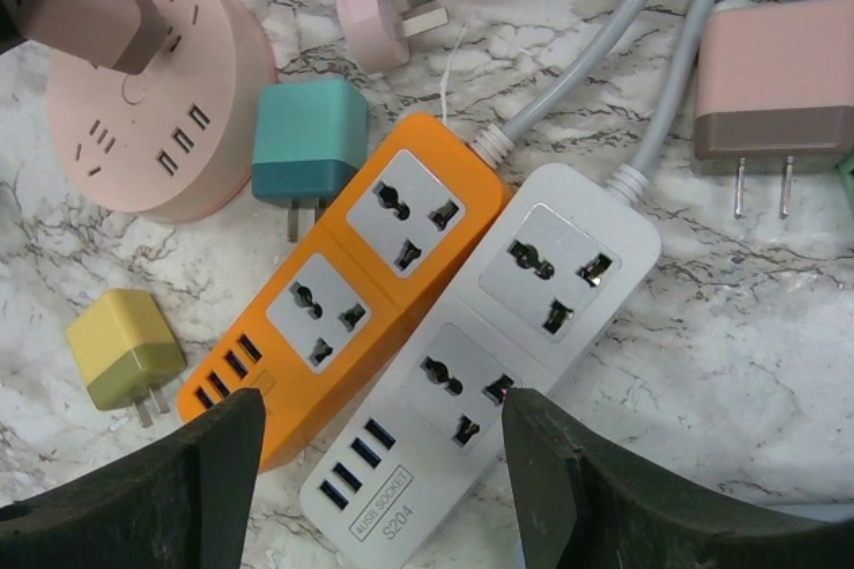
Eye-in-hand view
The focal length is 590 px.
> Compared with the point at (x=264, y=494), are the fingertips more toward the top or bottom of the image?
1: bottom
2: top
2
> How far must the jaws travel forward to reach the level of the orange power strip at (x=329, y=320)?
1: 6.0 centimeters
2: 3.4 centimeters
1
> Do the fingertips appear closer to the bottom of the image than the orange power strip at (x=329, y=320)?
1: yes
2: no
1
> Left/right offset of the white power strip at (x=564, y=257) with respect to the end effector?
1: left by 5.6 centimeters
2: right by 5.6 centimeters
2
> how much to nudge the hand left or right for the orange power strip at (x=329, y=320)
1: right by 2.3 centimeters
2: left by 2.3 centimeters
2
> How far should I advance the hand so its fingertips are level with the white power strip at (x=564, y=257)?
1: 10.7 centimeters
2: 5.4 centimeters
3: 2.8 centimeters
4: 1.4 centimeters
2
